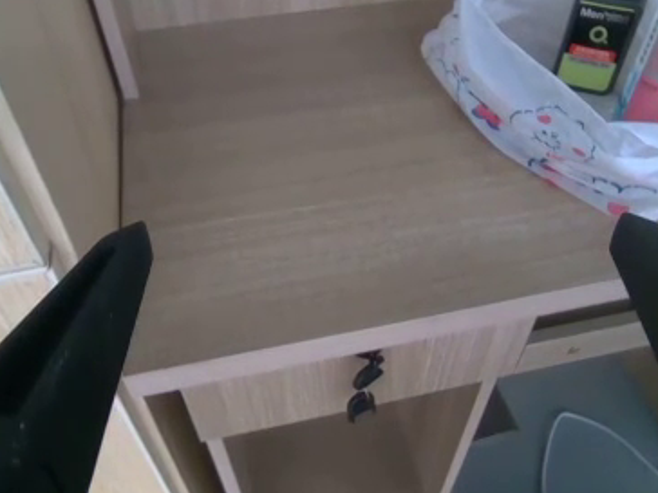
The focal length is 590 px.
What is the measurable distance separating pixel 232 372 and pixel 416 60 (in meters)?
0.398

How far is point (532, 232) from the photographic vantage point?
47.6cm

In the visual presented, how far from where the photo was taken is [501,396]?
113.3 cm

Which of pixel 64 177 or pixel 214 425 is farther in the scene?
pixel 214 425

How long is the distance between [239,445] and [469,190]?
39.2cm

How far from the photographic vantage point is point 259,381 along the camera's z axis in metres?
0.449

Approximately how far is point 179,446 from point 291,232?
0.745 ft

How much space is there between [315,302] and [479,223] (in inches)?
6.07

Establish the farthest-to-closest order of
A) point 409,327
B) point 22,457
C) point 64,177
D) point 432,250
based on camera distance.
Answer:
1. point 432,250
2. point 409,327
3. point 64,177
4. point 22,457

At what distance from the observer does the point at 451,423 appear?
27.52 inches

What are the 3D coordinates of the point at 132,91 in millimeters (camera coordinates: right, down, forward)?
(-190, -149, 582)

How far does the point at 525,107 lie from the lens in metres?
0.483

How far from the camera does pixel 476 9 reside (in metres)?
0.513

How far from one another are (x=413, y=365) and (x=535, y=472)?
2.293ft

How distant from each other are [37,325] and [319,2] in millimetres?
673

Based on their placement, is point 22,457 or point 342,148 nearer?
point 22,457

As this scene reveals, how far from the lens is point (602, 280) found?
441mm

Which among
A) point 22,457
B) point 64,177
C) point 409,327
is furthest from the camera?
point 409,327

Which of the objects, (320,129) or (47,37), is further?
(320,129)

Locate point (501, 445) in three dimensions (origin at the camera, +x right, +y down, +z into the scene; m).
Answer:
(0.316, 0.367, 1.071)

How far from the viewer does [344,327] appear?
41.3 centimetres

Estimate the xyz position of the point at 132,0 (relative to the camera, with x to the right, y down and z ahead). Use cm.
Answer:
(-21.3, -26.7, 65.4)

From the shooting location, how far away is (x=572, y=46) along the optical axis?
0.571 meters
